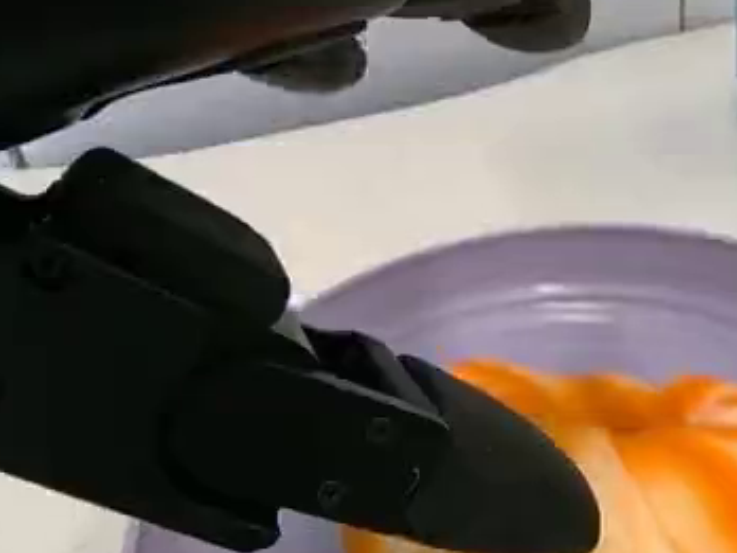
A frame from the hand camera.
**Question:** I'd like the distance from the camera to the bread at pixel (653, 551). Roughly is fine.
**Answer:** About 14 cm.

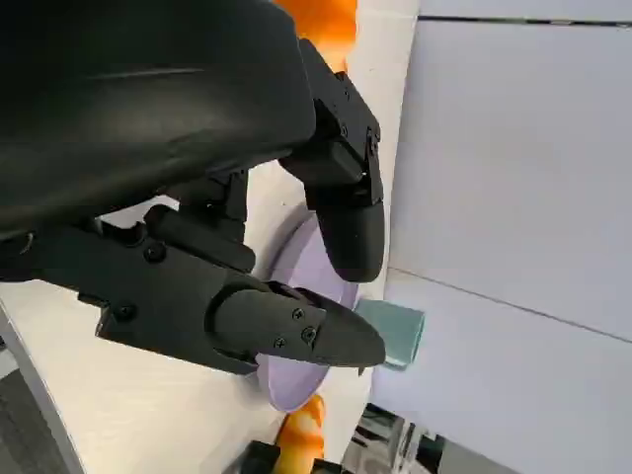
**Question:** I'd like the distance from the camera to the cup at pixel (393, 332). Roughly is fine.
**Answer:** About 54 cm.

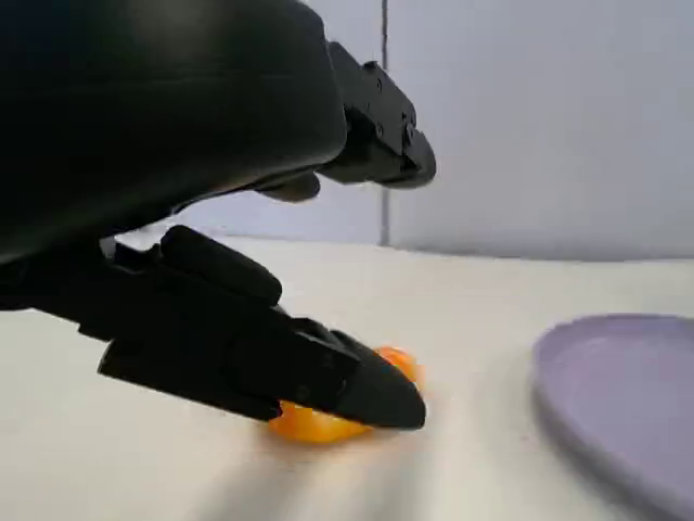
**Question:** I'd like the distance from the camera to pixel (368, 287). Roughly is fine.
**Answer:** About 46 cm.

